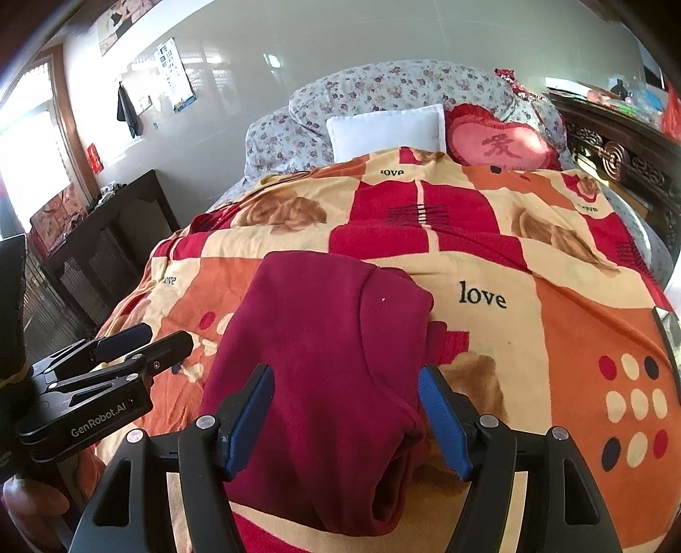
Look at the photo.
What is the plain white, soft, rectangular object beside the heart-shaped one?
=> A white pillow
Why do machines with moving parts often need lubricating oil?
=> Oil reduces friction and wear between the parts that rub together.
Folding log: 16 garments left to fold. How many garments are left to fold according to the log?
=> There are 16 garments left to fold.
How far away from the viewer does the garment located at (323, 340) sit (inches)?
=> 8.1
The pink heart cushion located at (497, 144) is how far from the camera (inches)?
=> 24.3
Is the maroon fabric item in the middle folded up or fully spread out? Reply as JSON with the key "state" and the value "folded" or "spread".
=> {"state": "folded"}
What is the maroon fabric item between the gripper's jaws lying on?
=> A patterned blanket on a bed
